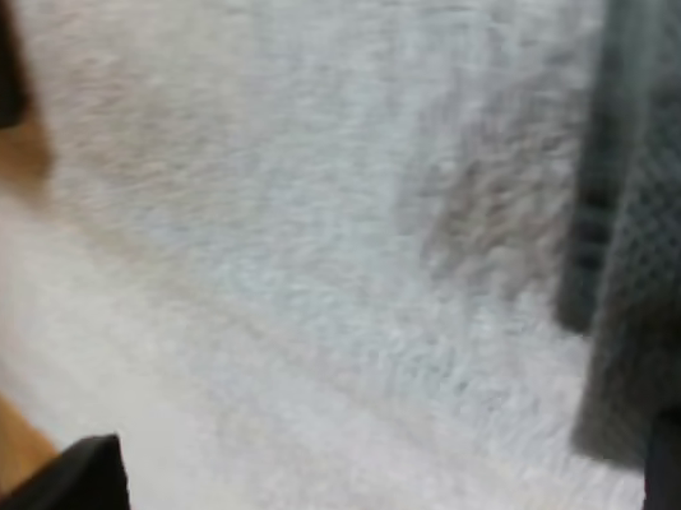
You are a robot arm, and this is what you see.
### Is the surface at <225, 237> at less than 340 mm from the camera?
Yes.

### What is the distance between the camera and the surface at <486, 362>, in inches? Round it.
7

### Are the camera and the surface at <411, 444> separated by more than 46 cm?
No.

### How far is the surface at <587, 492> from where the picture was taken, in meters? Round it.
0.16

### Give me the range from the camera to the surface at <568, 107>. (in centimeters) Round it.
14

